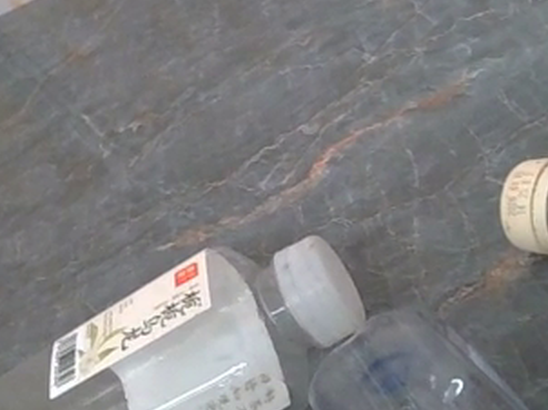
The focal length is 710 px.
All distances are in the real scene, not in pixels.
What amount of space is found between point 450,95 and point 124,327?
176 mm

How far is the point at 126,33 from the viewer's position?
544 millimetres

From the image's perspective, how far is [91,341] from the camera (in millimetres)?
283

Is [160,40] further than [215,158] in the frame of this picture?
Yes

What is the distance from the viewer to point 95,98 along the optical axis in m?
0.511

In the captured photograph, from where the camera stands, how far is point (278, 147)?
14.56 inches

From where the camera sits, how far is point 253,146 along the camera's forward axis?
38.2 centimetres

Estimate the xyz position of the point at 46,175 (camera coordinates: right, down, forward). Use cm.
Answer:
(-15.9, -2.1, 48.9)

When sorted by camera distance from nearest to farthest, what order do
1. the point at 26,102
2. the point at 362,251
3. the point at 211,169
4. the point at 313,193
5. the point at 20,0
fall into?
the point at 362,251 → the point at 313,193 → the point at 211,169 → the point at 26,102 → the point at 20,0

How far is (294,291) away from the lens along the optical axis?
0.828 feet

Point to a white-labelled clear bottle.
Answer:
(146,381)

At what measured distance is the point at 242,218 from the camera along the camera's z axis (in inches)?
13.93

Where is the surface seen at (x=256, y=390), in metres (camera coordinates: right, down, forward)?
(-0.007, 0.071, 0.268)

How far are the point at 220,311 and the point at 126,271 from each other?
135 mm

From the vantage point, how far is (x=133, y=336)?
0.272 metres

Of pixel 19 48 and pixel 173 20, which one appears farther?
pixel 19 48

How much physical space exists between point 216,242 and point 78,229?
0.117m

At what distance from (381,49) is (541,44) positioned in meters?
0.082
